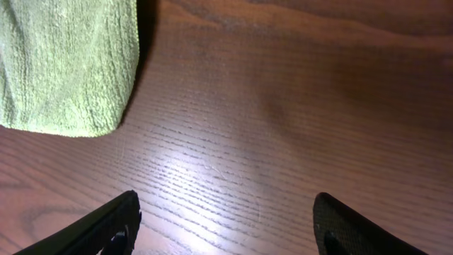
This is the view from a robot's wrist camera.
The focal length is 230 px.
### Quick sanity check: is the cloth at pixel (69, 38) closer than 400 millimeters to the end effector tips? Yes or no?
yes

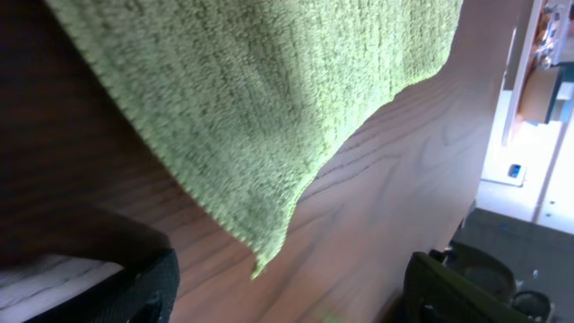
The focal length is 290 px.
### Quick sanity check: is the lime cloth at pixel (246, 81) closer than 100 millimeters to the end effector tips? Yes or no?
yes

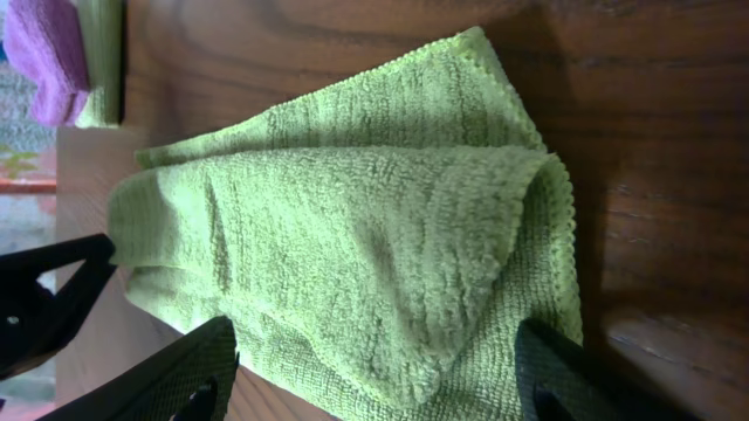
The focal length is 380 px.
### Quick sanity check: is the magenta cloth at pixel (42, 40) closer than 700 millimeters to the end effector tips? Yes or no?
yes

